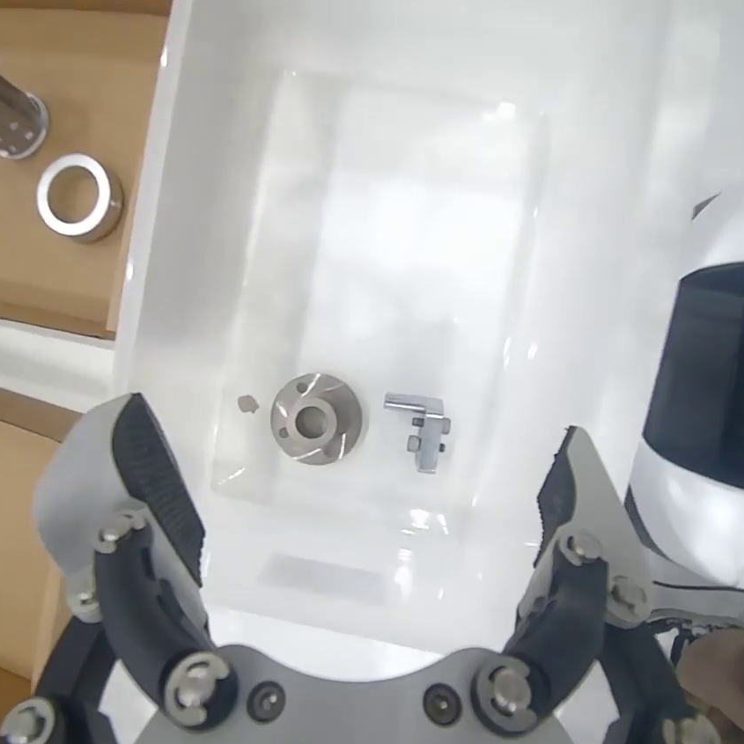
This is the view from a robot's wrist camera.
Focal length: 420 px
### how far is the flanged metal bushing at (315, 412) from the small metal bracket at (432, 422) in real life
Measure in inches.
2.7in.

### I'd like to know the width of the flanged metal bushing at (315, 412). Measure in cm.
5.4cm.

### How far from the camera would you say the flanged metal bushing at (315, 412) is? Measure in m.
0.247m.

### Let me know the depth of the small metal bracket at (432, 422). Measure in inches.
9.8in.

